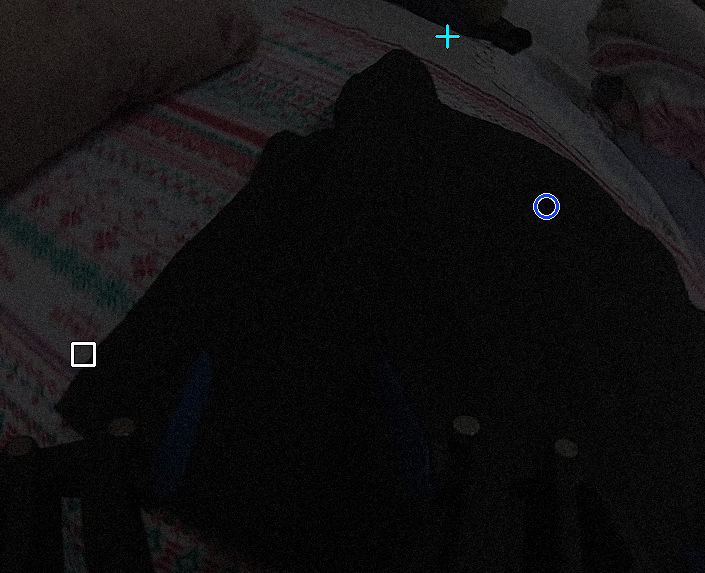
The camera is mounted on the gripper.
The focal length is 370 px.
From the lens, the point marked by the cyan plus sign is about 524 millimeters away.
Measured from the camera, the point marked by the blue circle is 232 millimeters away.
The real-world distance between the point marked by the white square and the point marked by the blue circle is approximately 294 millimeters.
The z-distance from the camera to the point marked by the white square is 128 millimeters.
